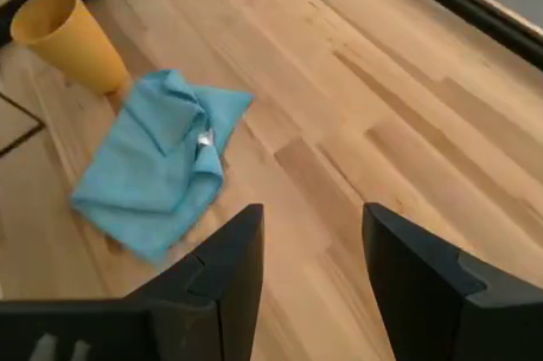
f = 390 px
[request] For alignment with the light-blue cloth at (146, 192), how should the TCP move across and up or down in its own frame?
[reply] 6.3 inches left; 5.3 inches down
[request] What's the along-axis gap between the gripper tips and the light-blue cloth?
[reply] 11.5 inches
